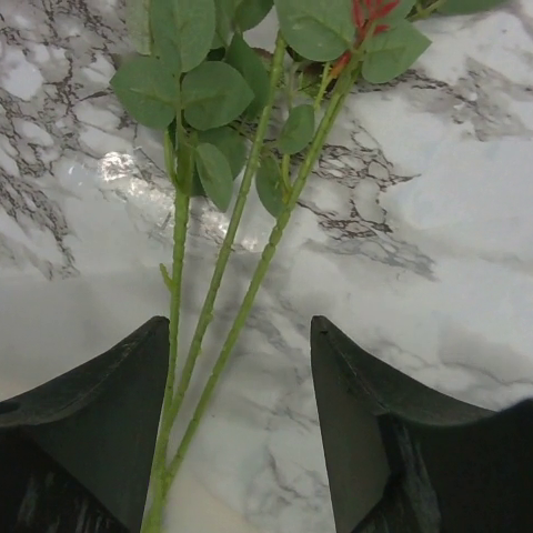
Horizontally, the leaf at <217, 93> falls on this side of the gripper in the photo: left
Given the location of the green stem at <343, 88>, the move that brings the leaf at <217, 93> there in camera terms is 6.1 cm right, 0.6 cm up and 0.7 cm forward.
